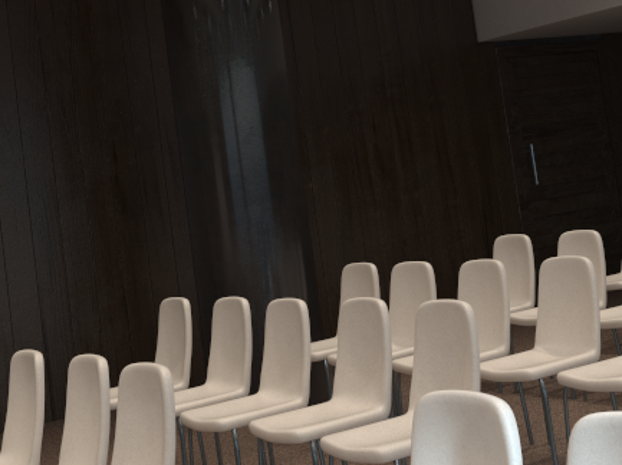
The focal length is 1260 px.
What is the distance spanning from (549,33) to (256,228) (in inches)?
178

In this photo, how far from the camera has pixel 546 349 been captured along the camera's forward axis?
6075mm

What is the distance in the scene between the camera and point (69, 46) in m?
9.31

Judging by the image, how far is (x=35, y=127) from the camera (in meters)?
9.17

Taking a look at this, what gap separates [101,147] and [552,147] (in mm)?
4469

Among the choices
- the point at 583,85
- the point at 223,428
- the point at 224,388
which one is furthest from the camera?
the point at 583,85

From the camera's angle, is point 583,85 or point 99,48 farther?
point 583,85

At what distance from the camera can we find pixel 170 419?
4105 millimetres

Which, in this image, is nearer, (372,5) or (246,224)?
(246,224)

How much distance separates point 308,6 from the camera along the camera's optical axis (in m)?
10.4

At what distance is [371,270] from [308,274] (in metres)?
0.98

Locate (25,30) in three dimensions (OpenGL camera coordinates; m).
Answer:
(-2.07, 1.47, -9.14)

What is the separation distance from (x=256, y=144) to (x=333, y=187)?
242 cm

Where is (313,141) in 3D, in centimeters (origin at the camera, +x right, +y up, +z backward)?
(2, 75, -1037)

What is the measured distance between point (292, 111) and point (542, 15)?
10.4 feet

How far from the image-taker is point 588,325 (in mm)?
5874

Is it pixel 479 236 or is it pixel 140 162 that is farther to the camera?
pixel 479 236

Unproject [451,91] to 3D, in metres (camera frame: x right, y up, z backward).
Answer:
(1.25, 1.26, -11.12)

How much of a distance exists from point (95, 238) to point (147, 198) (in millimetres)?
500

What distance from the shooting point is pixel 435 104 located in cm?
1103

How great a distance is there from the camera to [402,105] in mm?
10845

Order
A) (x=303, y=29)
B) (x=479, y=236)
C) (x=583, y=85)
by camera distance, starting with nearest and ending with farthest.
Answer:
(x=303, y=29) → (x=479, y=236) → (x=583, y=85)

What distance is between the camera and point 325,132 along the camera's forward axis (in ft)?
34.2
